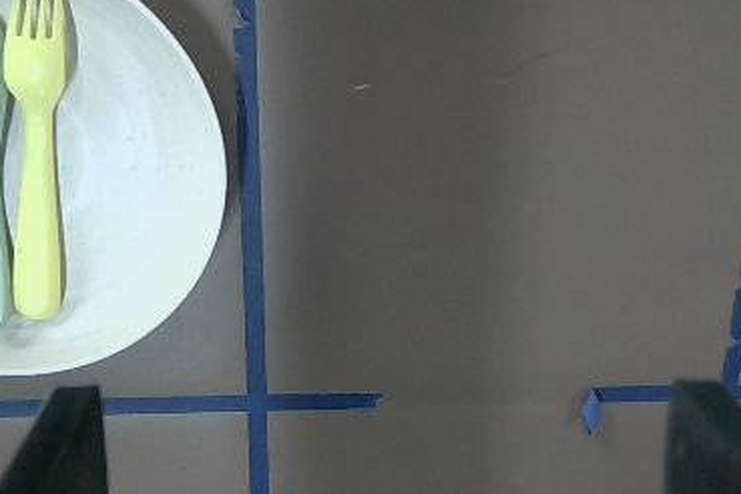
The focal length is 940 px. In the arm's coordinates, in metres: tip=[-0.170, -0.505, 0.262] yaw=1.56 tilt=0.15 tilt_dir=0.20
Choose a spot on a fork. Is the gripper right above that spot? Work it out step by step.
Fork: at (39, 19)
Where the gripper would land: (334, 55)
Error right in the image ≈ -0.122 m
Error up in the image ≈ 0.023 m
Image right, in the arm's axes = (cos(yaw), sin(yaw)) = (cos(1.56), sin(1.56)) = (0.011, 1.000)
Image up, in the arm's axes = (-sin(yaw), cos(yaw)) = (-1.000, 0.011)
Move = error right · image right + error up · image up = -0.122 · (0.011, 1.000) + 0.023 · (-1.000, 0.011) = (-0.024, -0.122) m
New position = tip + move = (-0.170, -0.505) + (-0.024, -0.122) = (-0.194, -0.627) m
Length of the move = √((-0.024)² + (-0.122)²) = 0.124 m
Lined up (within 0.02 m)? 0.124 ≥ 0.02, so no
